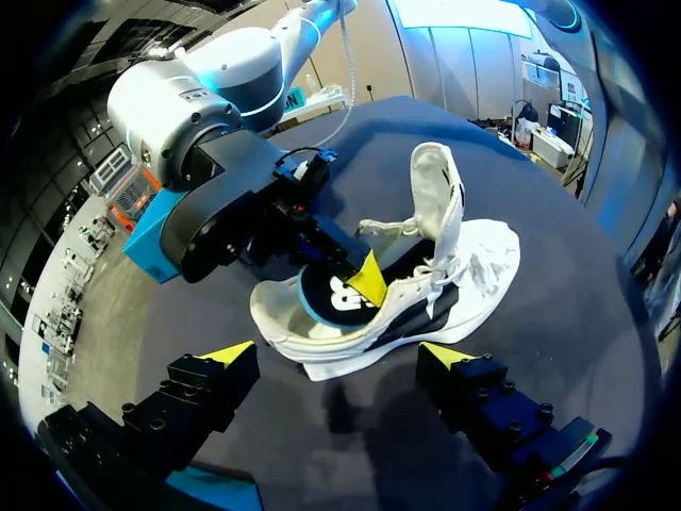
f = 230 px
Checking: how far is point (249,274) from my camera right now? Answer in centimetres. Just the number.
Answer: 35.9
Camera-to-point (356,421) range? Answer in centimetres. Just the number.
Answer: 18.6
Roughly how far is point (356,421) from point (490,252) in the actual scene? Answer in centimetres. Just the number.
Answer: 21.1
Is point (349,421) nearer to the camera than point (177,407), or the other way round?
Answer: point (177,407)
